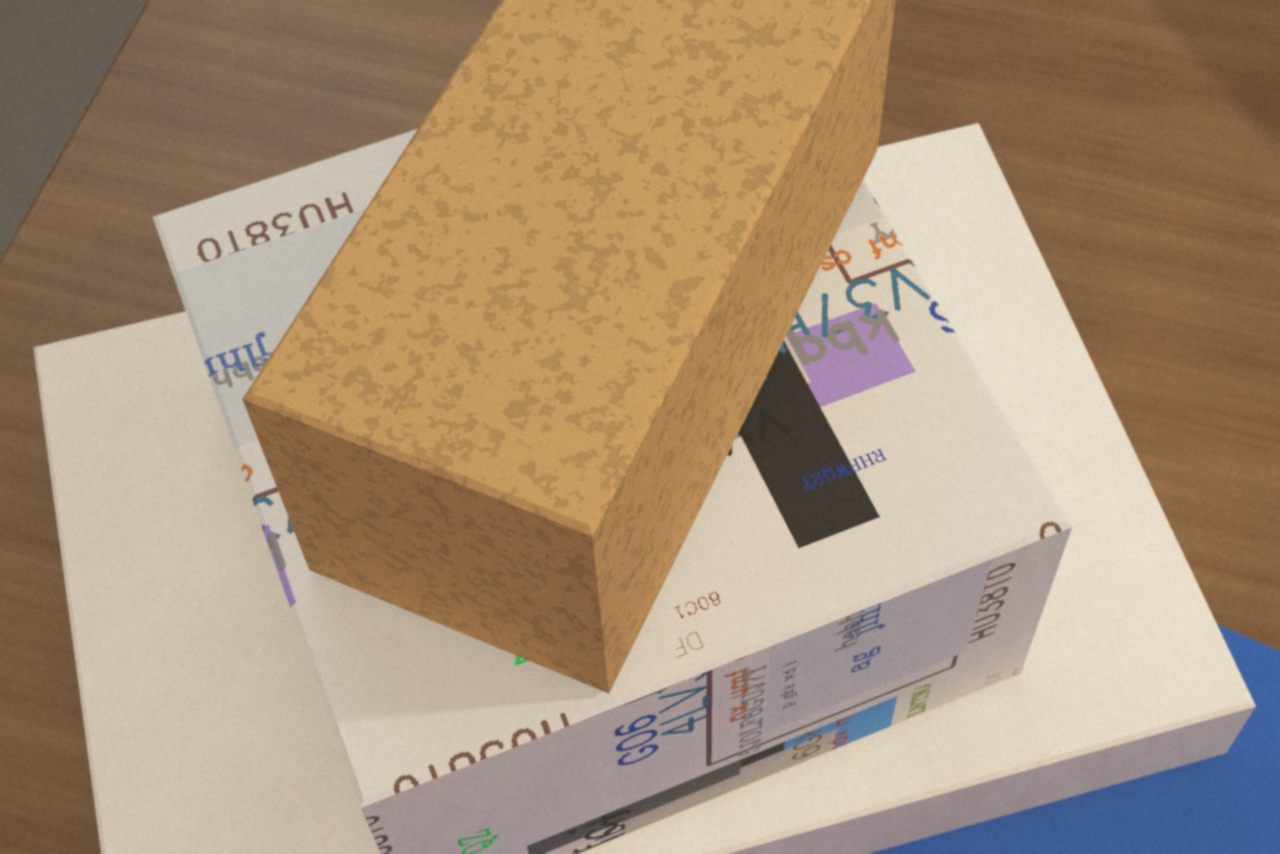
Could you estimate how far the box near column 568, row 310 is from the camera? 9.1 in or so.
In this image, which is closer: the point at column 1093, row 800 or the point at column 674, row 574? The point at column 674, row 574, I think.
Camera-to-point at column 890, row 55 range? Somewhere near 16.2 in.
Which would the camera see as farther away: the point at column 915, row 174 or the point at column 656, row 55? Probably the point at column 915, row 174.
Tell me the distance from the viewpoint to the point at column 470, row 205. Close to 9.4 in.
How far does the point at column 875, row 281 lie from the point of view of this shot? Approximately 11.4 in.
